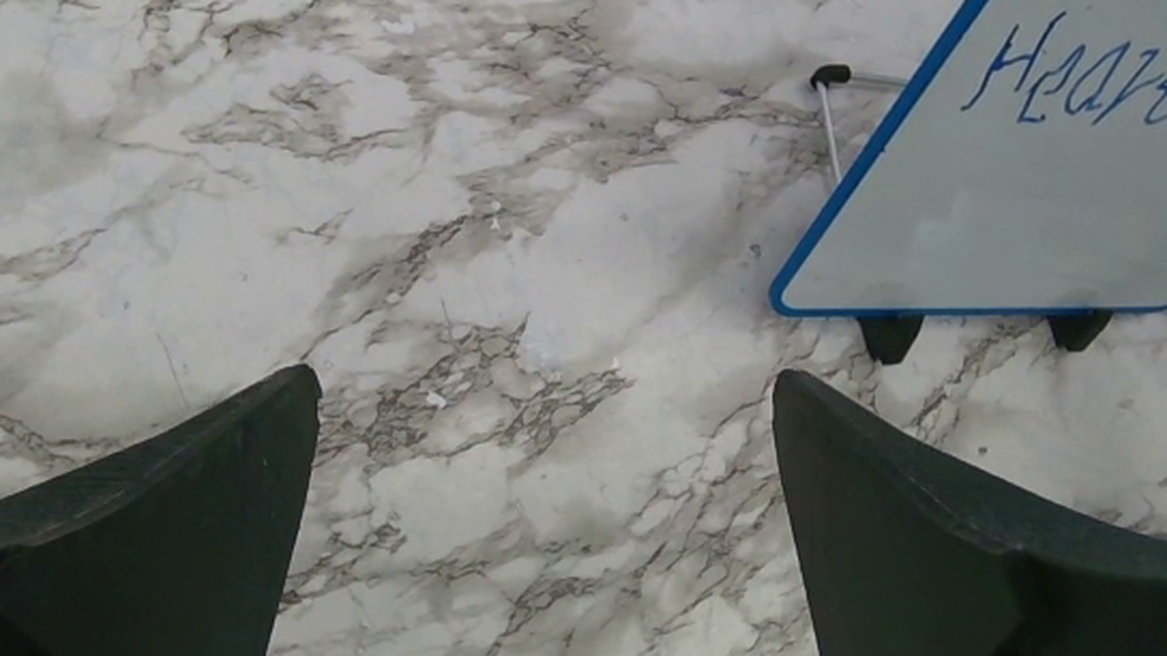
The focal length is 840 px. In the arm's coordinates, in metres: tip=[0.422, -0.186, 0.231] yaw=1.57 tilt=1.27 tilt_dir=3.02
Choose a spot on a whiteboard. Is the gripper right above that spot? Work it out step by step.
Whiteboard: at (1062, 164)
Where the gripper would land: (371, 513)
Error right in the image: about 0.267 m
Error up in the image: about 0.146 m
Image right, in the arm's axes = (cos(yaw), sin(yaw)) = (cos(1.57), sin(1.57)) = (0.001, 1.000)
Image up, in the arm's axes = (-sin(yaw), cos(yaw)) = (-1.000, 0.001)
Move = error right * image right + error up * image up = 0.267 * (0.001, 1.000) + 0.146 * (-1.000, 0.001) = (-0.146, 0.267) m
Goal = tip + move = (0.422, -0.186) + (-0.146, 0.267) = (0.276, 0.081) m
Distance to move = sqrt((-0.146)^2 + 0.267^2) = 0.304 m
Lined up (within 0.02 m)? 0.304 >= 0.02, so no
